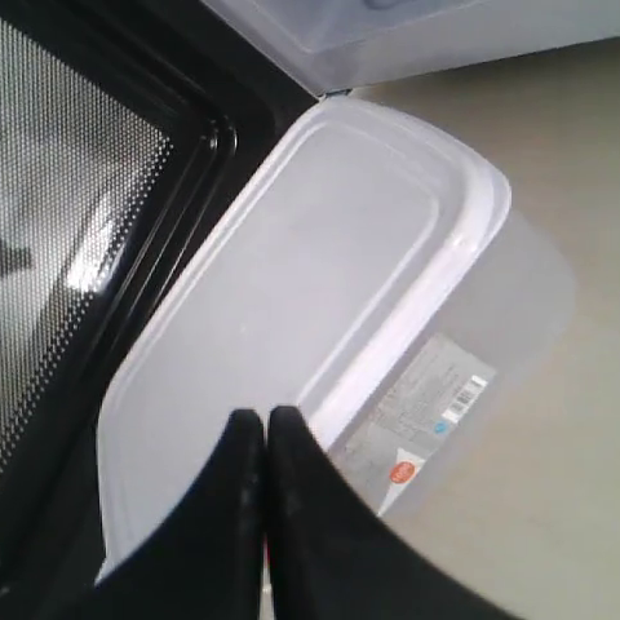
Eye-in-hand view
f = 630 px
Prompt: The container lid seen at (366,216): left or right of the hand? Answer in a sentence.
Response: From the hand's current position, the container lid seen at (366,216) is to the right.

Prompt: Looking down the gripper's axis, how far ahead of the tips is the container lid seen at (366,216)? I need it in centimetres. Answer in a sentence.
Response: Looking down the gripper's axis, the fingertips are behind the container lid seen at (366,216) by 10.6 cm.

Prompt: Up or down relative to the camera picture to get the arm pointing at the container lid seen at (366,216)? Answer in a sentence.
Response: In my own camera frame, to point at the container lid seen at (366,216) I have to go up.

